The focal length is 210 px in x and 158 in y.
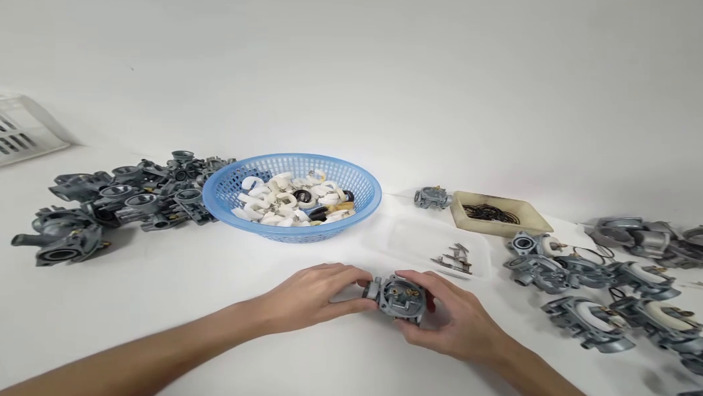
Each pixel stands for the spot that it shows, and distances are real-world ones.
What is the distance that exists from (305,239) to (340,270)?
105 mm

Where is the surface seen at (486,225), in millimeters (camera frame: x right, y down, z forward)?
(268, 71, 404)

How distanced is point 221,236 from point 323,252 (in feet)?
0.584

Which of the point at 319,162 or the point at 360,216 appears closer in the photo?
the point at 360,216

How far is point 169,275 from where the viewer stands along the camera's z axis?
27.6 cm

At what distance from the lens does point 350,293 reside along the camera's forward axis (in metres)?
0.280

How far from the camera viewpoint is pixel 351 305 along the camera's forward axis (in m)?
0.217

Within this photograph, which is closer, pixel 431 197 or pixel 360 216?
pixel 360 216

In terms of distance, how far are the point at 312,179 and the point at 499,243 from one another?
0.435 meters

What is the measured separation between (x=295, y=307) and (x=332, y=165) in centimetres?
35.2

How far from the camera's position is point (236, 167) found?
14.94 inches

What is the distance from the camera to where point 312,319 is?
0.679 ft

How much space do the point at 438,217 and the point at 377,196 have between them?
20.2 cm

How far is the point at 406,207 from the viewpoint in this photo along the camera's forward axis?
18.90 inches

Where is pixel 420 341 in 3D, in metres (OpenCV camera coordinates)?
(0.069, 0.190, 0.191)

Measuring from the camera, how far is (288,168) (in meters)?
0.457

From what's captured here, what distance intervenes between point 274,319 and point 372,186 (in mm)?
289

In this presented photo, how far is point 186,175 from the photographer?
1.488 feet

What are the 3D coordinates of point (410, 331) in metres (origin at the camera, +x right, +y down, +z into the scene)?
(0.061, 0.181, 0.197)

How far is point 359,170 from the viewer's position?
42.6cm
